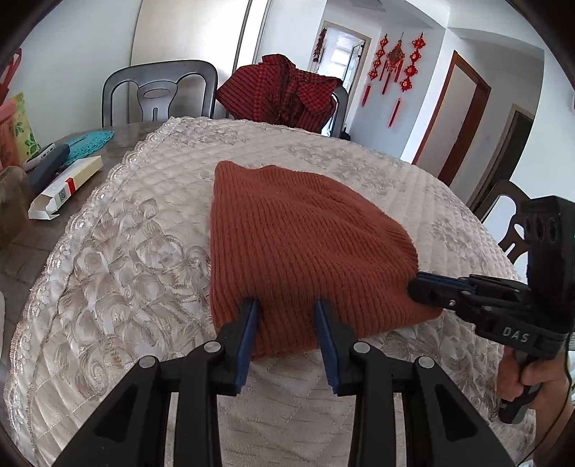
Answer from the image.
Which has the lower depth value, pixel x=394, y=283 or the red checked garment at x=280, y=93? Pixel x=394, y=283
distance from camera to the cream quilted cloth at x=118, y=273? Roughly 126 millimetres
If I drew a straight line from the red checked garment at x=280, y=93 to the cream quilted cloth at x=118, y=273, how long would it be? Roughly 688 millimetres
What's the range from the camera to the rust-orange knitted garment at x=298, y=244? Roughly 132 millimetres
